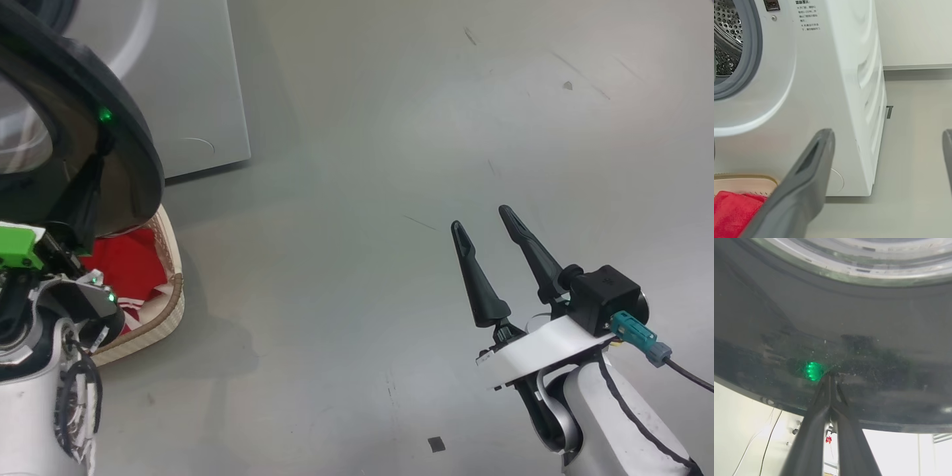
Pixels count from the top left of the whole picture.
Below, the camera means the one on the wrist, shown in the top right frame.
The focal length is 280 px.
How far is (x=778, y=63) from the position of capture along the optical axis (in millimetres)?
521

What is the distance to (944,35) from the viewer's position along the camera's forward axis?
101.4 centimetres

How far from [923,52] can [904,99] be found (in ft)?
0.678

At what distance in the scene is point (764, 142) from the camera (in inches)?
23.89

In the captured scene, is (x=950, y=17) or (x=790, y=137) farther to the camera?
(x=950, y=17)

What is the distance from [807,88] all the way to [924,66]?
0.742 metres

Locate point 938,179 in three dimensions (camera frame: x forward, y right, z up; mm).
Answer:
(661, 264, -153)

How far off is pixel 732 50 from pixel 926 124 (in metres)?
0.603

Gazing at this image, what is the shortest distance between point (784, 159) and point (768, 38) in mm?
257

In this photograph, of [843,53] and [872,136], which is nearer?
[843,53]

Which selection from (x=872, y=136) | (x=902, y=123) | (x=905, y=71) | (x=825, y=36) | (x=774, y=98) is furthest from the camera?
(x=905, y=71)

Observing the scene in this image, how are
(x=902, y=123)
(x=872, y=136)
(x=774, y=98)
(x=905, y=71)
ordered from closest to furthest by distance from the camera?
(x=774, y=98) < (x=872, y=136) < (x=902, y=123) < (x=905, y=71)

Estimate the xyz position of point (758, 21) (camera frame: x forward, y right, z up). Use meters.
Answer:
(0.494, -0.123, 0.164)

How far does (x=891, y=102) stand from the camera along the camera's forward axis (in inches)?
41.77

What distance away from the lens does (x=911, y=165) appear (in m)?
0.732

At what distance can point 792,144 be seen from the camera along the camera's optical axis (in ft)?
1.953

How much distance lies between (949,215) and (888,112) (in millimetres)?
504

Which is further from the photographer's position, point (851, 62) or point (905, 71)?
point (905, 71)

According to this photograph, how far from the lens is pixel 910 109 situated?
38.97 inches

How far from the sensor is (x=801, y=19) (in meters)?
0.454

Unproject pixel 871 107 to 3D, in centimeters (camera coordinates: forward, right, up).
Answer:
(71.9, 9.8, 3.1)

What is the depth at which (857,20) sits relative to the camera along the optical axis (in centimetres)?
61.0

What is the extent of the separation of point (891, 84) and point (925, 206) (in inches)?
27.43
